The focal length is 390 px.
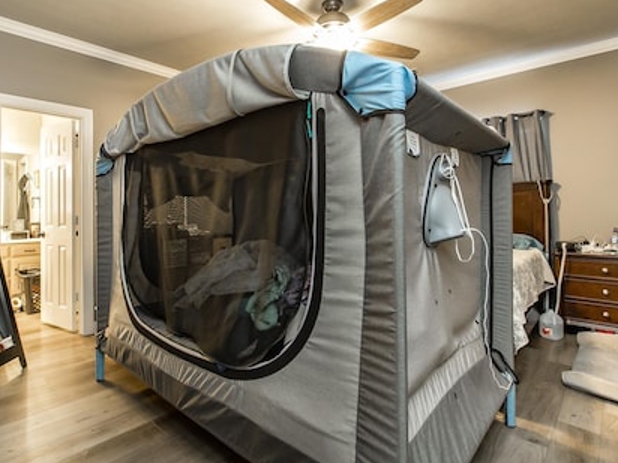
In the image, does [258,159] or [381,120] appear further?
[258,159]

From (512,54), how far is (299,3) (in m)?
2.29

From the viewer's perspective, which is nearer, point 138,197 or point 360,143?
point 360,143

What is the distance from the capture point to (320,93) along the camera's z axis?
1.17 m

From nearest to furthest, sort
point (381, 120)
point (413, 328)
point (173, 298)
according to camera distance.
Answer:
point (381, 120) → point (413, 328) → point (173, 298)

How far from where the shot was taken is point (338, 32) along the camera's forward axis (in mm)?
2693

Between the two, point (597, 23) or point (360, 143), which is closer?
point (360, 143)

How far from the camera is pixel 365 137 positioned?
1.12 meters

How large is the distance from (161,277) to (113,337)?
0.69 m

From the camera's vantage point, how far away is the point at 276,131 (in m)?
1.30

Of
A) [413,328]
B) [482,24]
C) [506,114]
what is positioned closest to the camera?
[413,328]

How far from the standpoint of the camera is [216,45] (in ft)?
11.3

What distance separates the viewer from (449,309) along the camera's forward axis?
1.61m

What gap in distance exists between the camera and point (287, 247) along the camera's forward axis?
129cm

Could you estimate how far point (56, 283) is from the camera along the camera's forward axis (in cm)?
368

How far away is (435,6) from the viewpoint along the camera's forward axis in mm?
2883

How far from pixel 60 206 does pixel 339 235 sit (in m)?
3.49

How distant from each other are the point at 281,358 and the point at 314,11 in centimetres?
266

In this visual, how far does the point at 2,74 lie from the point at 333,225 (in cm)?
323

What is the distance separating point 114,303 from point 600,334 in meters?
3.55

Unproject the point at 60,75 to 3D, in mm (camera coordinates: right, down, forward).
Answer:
(-2168, -1360, 3161)

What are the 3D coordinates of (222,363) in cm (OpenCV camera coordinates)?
(-35, 52, 153)

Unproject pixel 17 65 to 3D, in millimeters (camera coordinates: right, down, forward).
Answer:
(-2365, -1348, 2909)
